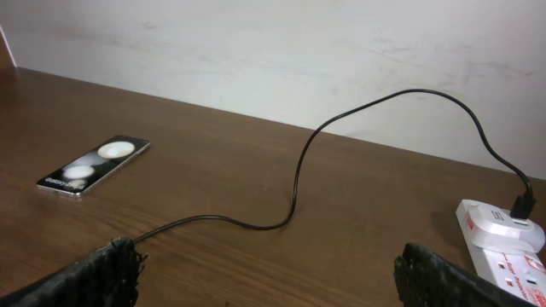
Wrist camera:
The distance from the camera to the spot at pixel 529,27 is 0.452 m.
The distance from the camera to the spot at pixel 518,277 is 0.288 m.
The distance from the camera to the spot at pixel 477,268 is 0.322 m.
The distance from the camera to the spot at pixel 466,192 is 0.469 m.
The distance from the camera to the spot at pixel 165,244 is 0.309 m.
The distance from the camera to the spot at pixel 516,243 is 0.316 m.
